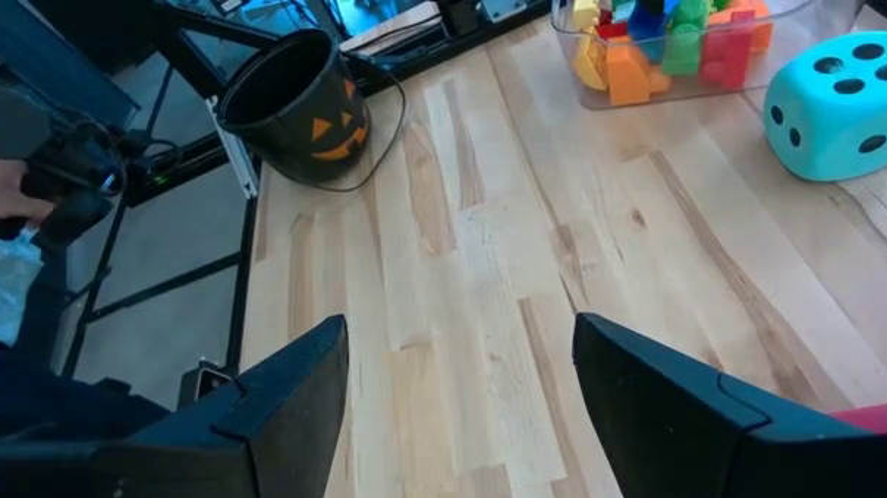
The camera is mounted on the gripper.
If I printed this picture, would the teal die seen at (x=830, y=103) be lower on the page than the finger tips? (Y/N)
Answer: N
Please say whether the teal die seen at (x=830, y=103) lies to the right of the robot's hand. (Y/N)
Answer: Y
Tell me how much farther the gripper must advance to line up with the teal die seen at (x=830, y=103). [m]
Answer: 0.259
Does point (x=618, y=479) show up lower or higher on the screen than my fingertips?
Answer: lower
